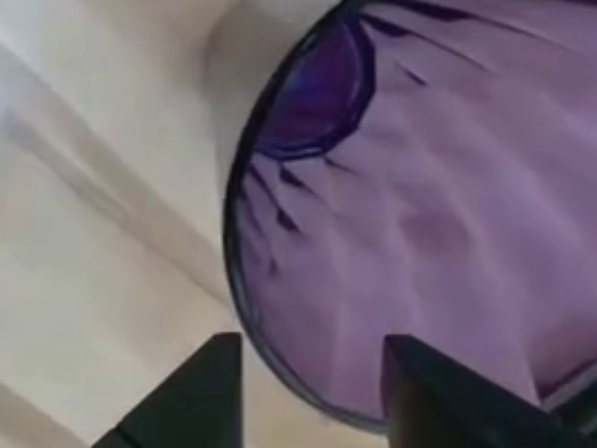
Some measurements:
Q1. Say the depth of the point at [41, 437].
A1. around 29.5 cm

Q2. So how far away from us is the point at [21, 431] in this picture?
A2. around 29.1 cm

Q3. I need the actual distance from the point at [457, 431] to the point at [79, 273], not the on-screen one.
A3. around 22.1 cm

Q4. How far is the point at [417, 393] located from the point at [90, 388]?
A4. around 23.0 cm

